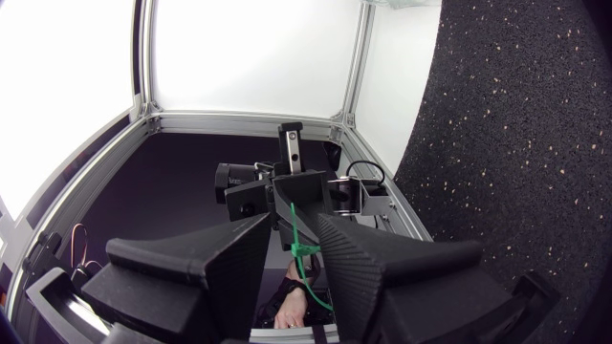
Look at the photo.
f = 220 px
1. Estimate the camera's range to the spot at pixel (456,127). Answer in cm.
It's about 28.8 centimetres away.
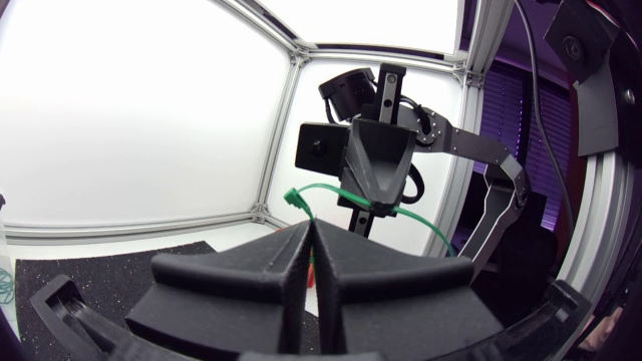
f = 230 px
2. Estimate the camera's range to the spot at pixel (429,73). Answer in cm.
It's about 70.7 centimetres away.
